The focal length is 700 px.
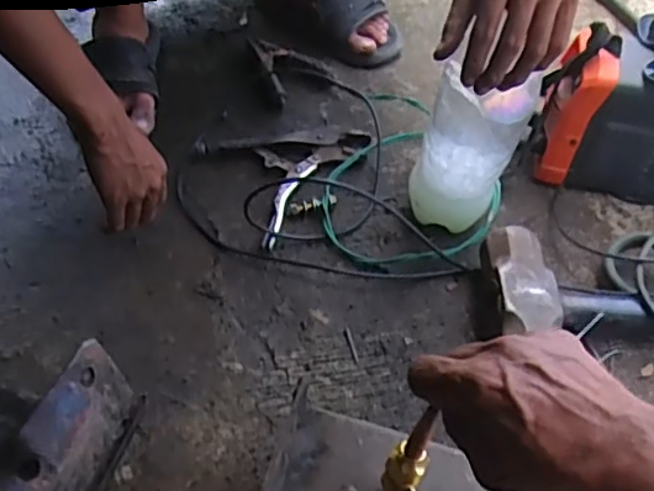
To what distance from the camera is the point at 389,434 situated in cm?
53.3

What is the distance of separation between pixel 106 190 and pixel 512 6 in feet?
1.28

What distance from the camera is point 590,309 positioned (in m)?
0.68

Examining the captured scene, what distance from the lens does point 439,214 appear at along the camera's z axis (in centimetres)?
75.8

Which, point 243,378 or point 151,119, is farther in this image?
point 151,119

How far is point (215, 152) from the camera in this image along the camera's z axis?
830mm

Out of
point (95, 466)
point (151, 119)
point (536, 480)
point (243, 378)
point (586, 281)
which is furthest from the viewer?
point (151, 119)

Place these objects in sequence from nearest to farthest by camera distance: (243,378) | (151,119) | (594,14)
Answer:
(243,378) → (151,119) → (594,14)

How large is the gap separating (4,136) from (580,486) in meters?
0.76

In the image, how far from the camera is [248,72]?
3.032 feet

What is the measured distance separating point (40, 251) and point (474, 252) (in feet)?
1.52

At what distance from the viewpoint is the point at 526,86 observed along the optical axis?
24.57 inches

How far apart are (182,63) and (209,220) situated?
0.28 metres

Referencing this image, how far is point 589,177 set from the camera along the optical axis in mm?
801

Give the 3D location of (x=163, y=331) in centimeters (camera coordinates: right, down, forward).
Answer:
(-16.2, 8.5, 69.0)

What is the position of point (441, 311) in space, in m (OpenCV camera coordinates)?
(0.117, 0.068, 0.715)

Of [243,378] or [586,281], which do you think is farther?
[586,281]

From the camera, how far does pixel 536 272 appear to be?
26.56 inches

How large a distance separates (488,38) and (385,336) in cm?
30.5

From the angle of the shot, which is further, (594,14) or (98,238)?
(594,14)

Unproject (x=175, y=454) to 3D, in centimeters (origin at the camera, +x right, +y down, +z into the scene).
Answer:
(-13.3, 18.4, 61.6)

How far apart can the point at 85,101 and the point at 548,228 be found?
1.646 ft

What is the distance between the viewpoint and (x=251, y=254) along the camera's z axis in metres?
0.76
